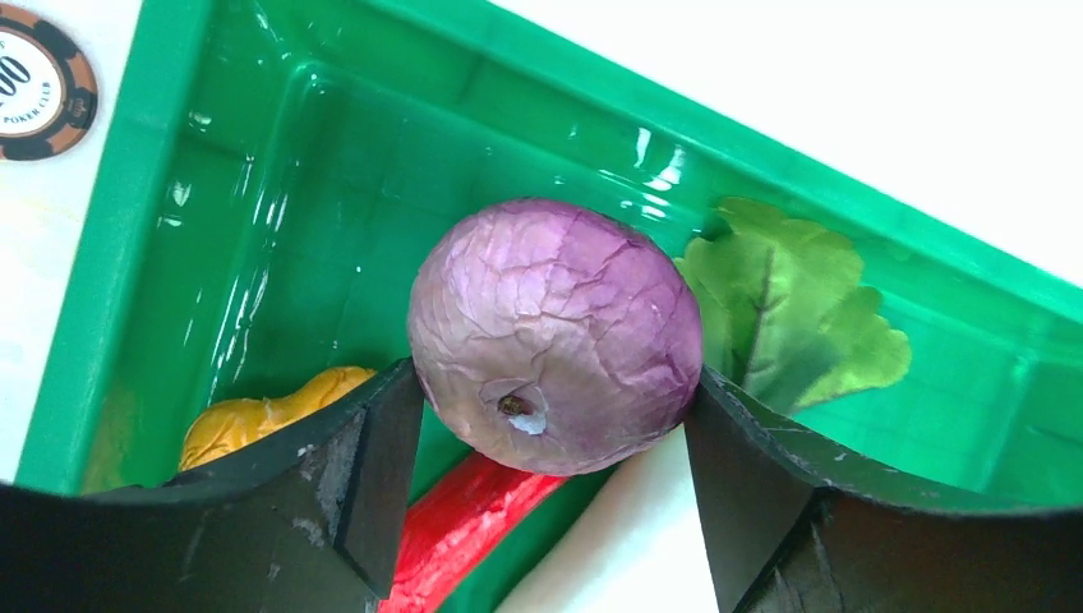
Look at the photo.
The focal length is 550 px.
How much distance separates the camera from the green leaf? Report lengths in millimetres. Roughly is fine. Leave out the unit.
189
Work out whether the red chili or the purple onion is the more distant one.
red chili
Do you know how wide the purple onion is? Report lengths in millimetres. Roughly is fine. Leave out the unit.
69
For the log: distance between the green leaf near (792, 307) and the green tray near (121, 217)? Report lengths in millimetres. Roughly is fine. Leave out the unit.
188
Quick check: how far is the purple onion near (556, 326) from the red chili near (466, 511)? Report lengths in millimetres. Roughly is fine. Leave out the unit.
88
